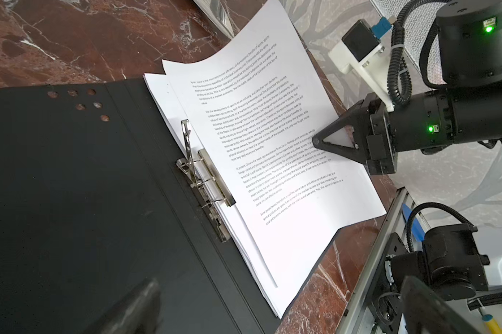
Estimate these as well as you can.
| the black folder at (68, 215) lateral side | left |
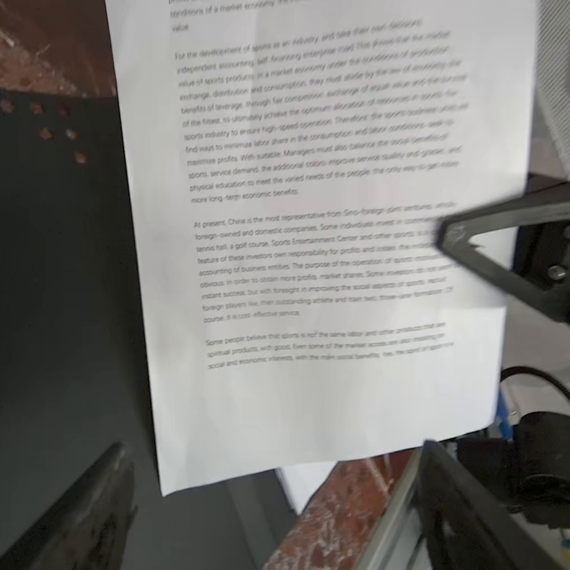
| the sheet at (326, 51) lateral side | right |
